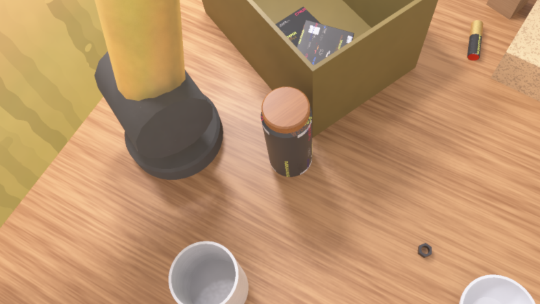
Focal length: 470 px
closer one (the nut at pixel x=427, y=247, the battery at pixel x=475, y=40):
nut
nearer of the jar at pixel x=288, y=130 and the surface at x=538, y=49:
jar at pixel x=288, y=130
sensor-to-mug at pixel x=206, y=284 distance (centimeters):
62
depth order the surface at x=125, y=112 vs the surface at x=318, y=175 - farther:
surface at x=318, y=175
distance from camera to the surface at x=354, y=288 (centimeters):
60
the surface at x=160, y=293 depth estimate (centimeters):
62
